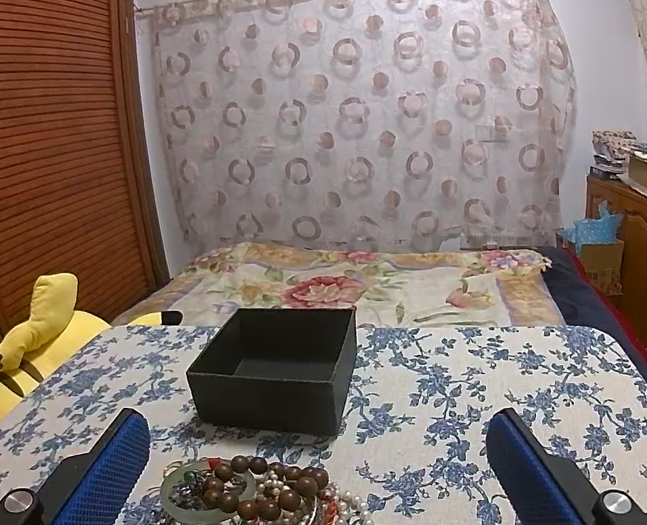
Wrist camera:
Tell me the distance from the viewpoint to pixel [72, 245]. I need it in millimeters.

I'd estimate 1061 mm.

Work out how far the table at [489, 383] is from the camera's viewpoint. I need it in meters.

I'd say 0.362 m.

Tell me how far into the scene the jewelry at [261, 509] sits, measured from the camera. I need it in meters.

It's about 0.223 m away.

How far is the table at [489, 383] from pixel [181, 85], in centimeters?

It's about 234.8 cm.

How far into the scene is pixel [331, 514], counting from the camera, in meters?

0.227 m from the camera.

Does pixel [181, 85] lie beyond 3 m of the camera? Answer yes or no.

no

